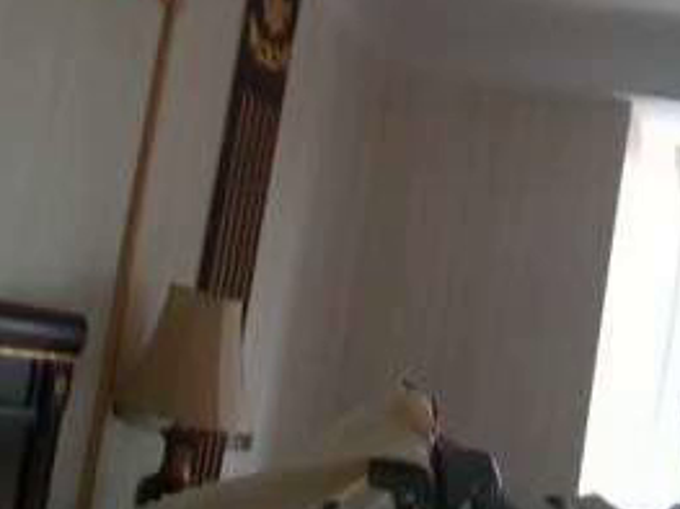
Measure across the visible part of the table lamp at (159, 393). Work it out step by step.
Real size ≈ 39.2 cm
Endpoints: (114, 397), (243, 387)
Size in the image = √((243 − 114)² + (397 − 387)²) = 129 px
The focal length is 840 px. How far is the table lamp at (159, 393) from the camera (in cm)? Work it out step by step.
Distance from the camera = focal length × real size ÷ size in the image = 840 × 39.2 ÷ 129 = 255.3 cm
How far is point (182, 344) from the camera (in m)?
2.502
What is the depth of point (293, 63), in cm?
334.6
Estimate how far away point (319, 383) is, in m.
3.785
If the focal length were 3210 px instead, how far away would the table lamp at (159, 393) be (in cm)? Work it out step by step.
Distance from the camera = focal length × real size ÷ size in the image = 3210 × 39.2 ÷ 129 = 975.4 cm
